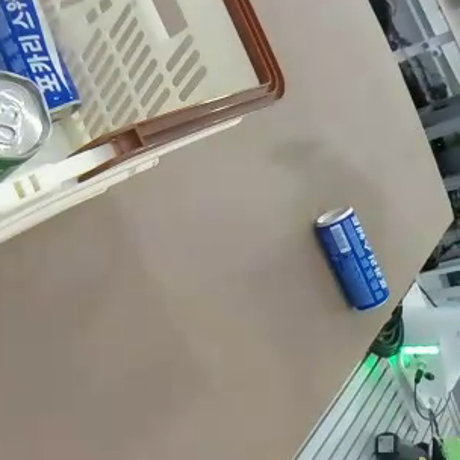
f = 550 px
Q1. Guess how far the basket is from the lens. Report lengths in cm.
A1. 34.4

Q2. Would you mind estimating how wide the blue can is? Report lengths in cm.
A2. 5.7

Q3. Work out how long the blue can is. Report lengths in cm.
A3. 13.6

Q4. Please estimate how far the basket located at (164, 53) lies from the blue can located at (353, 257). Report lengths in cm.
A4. 40.9

